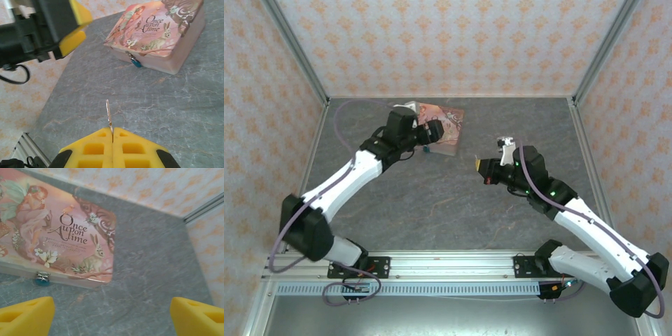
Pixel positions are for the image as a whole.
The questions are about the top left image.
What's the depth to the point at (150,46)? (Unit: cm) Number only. 33.2
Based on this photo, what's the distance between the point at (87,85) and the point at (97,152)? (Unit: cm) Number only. 48.8
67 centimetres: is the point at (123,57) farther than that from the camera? No
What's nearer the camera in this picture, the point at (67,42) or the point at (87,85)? point at (67,42)
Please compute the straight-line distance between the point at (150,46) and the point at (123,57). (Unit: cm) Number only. 14.1
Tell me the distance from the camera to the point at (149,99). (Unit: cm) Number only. 36.6
